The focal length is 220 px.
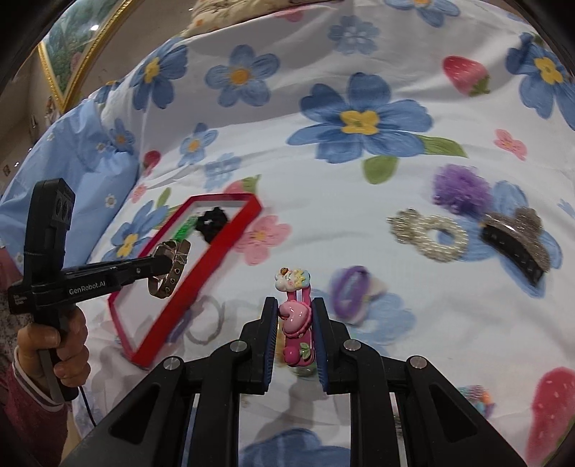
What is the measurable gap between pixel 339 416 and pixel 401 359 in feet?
0.20

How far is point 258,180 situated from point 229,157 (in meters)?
0.14

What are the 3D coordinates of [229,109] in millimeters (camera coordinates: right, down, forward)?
(-144, -318, 429)

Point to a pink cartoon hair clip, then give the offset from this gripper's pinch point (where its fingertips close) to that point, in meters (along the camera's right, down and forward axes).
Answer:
[296,319], offset (0.001, 0.001, -0.019)

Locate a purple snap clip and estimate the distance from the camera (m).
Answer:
[350,291], 0.172 m

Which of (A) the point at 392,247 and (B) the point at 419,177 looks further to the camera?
(B) the point at 419,177

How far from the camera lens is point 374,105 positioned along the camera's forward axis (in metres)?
0.34

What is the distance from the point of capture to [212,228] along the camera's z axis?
11.85 inches

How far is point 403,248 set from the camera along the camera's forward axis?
0.19 metres

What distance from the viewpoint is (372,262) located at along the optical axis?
0.19 m

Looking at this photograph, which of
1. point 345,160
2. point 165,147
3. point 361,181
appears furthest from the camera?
point 165,147

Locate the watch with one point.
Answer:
(168, 276)

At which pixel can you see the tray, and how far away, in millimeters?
(199, 283), 249 millimeters

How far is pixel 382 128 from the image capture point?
326 millimetres

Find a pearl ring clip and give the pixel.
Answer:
[431, 234]

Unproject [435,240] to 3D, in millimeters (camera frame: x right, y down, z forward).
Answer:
(136, -6, 180)

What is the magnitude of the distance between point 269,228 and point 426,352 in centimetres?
22.1

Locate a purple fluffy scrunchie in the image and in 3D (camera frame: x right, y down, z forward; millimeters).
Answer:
[459, 187], at (179, -63, 180)

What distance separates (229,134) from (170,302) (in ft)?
1.33

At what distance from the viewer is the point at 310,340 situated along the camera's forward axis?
10.8 cm

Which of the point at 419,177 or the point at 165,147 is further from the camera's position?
the point at 165,147

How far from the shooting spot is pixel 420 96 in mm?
302

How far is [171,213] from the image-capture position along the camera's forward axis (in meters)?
0.42
